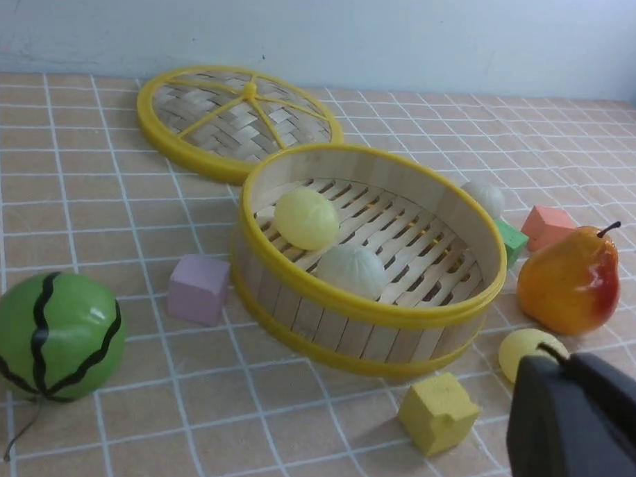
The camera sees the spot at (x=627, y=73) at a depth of 107.2 cm.
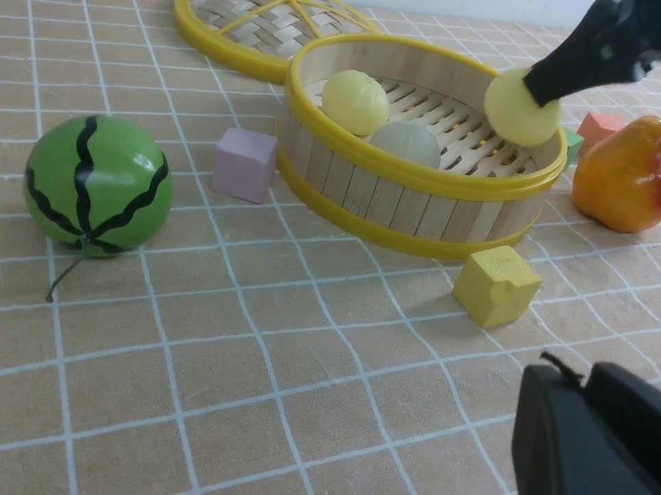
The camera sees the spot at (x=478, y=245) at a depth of 43.6 cm.
